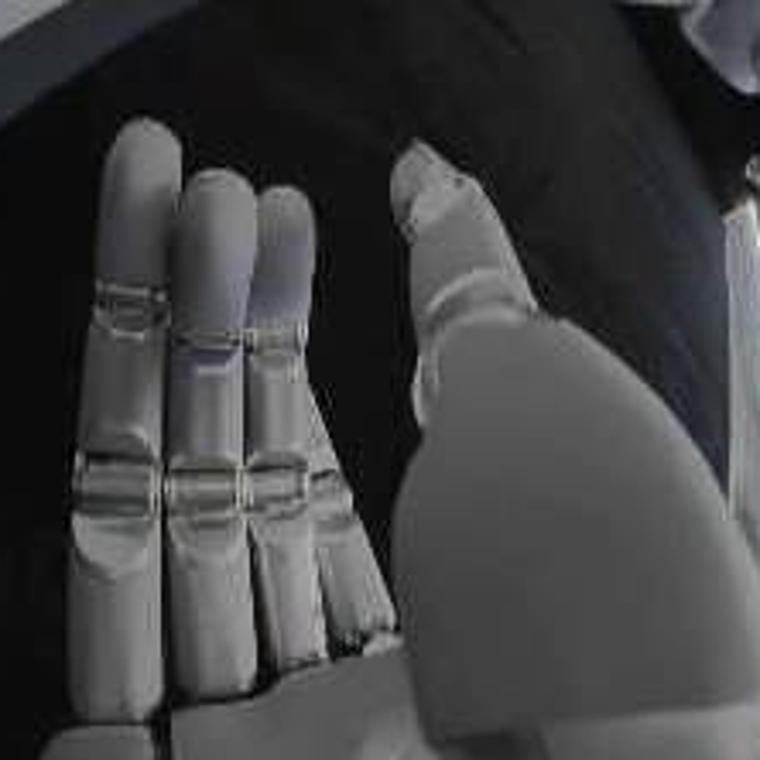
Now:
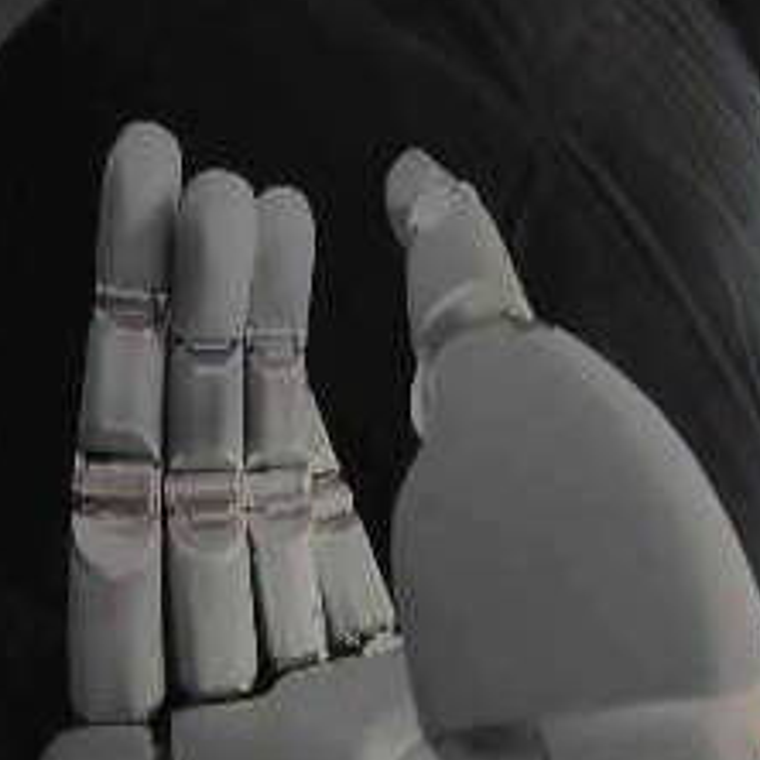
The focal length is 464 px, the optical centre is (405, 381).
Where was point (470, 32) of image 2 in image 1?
[444, 147]
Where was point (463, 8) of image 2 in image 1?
[440, 123]
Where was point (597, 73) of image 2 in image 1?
[562, 199]
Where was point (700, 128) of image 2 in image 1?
[657, 258]
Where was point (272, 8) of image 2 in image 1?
[259, 97]
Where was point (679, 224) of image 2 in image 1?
[629, 350]
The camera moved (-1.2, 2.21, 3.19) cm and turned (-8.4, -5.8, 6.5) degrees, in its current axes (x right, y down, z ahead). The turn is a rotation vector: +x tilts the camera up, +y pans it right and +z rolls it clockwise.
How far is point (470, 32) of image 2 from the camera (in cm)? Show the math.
Match in image 1: (444, 147)
Lens distortion: too large to triangulate
Estimated depth: about 88.9 cm
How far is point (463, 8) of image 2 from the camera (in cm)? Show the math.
Match in image 1: (440, 123)
Lens distortion: too large to triangulate
Estimated depth: about 88.5 cm
